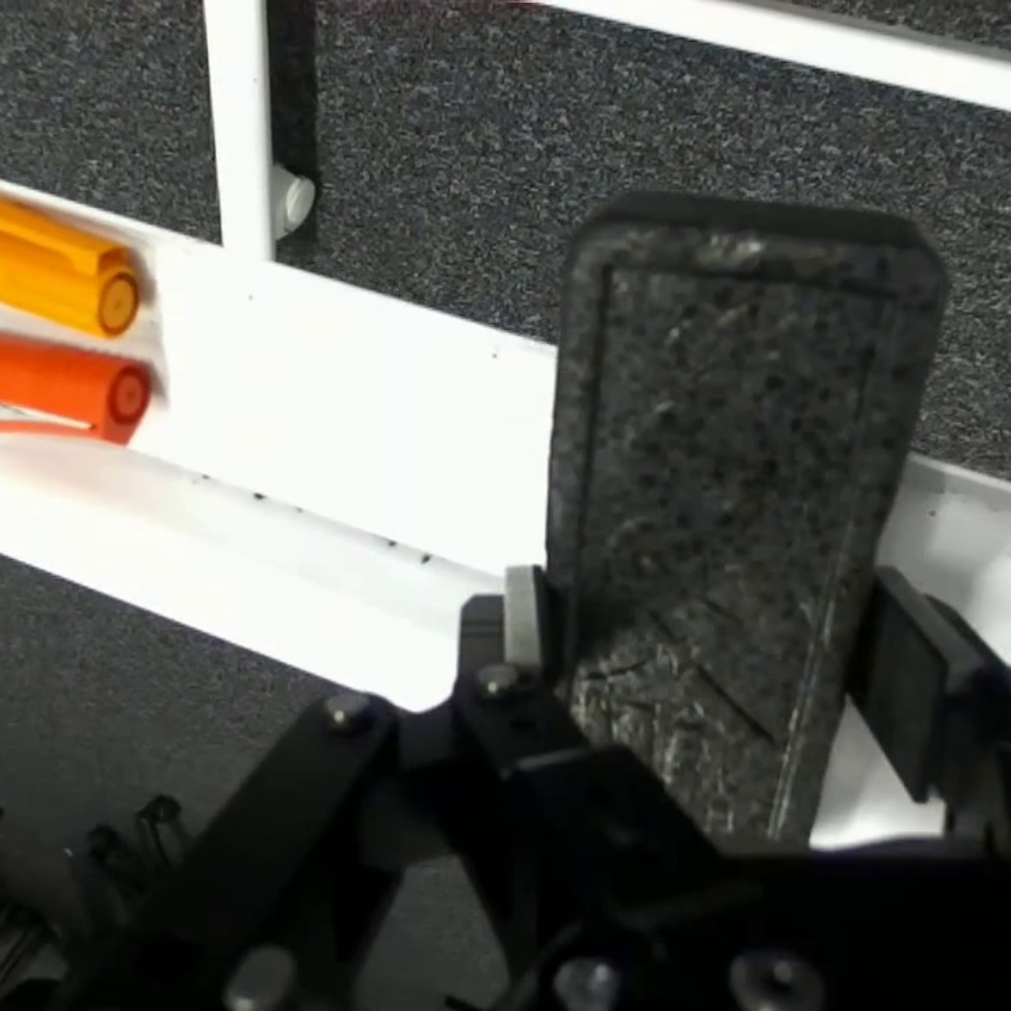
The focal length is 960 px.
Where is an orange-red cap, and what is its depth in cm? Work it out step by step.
Pixel: (63, 381)
Endpoints: (45, 432), (53, 343)
Size in the image = √((53 - 45)² + (432 - 343)²) = 89 px
Physical size ≈ 2.0 cm
Depth = focal length × physical size / size in the image = 960 × 2.0 / 89 = 21.6 cm
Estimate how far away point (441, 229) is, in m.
1.050
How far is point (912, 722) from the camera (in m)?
0.138
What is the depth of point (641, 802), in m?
0.096
